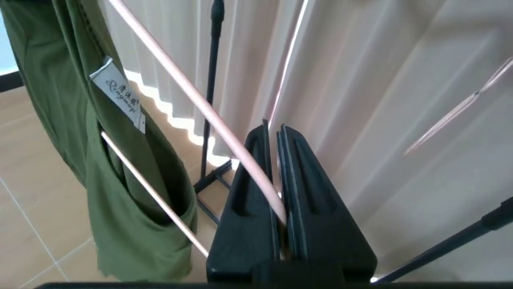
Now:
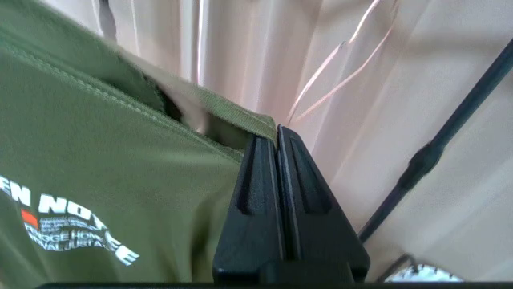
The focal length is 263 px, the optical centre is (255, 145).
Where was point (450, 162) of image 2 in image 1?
out of view
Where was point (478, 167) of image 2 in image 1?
out of view
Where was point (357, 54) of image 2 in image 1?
[467, 83]
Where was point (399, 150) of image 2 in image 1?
[488, 186]
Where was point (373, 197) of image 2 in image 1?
[442, 224]
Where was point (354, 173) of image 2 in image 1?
[427, 197]
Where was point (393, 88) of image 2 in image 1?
[500, 124]
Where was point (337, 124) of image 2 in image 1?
[423, 146]
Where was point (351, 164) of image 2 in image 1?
[427, 187]
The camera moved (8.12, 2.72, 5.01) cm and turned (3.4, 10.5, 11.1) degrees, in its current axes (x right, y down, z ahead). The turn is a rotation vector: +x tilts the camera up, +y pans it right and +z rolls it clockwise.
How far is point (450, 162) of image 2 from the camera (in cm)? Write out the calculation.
In image 1: out of view, so can't triangulate
Estimated depth ≈ 60.8 cm
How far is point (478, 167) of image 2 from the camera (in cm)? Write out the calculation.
In image 1: out of view, so can't triangulate
Estimated depth ≈ 59.3 cm
